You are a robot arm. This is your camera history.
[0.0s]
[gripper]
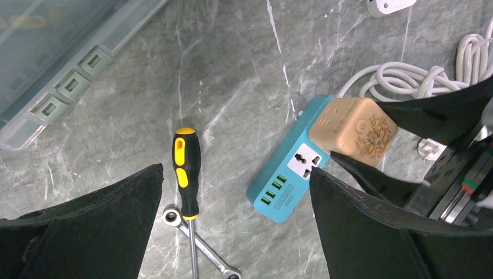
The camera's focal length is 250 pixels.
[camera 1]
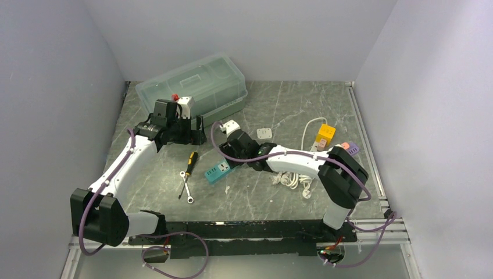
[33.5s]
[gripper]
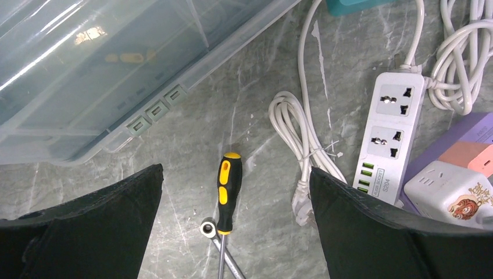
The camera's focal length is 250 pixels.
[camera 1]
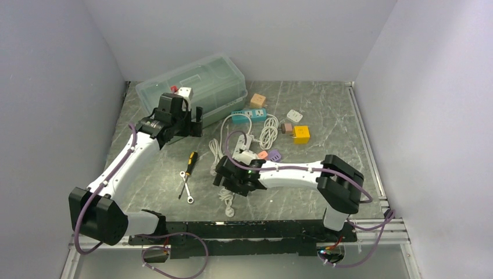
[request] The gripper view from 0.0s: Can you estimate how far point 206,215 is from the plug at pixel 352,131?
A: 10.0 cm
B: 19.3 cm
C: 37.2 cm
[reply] B: 19.3 cm
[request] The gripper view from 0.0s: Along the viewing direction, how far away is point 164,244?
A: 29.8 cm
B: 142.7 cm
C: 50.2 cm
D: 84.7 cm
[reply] A: 29.8 cm
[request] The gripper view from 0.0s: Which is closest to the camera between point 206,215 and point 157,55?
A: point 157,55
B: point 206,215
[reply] A: point 157,55
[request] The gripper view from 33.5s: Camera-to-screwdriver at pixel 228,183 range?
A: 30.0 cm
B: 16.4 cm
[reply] A: 30.0 cm
